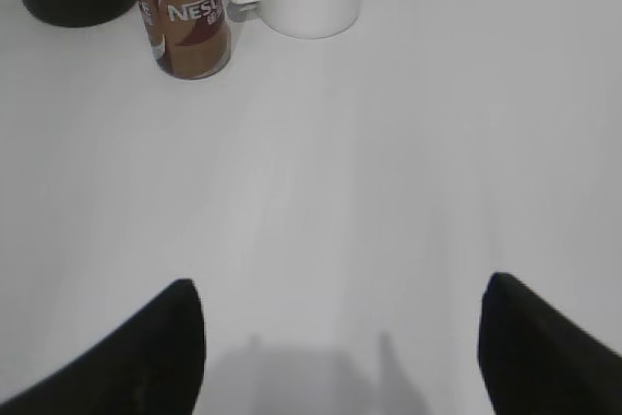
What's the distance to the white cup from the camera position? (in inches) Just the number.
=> 15.6
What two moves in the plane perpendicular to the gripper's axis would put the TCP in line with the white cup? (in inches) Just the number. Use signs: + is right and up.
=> (-0.8, +1.8)
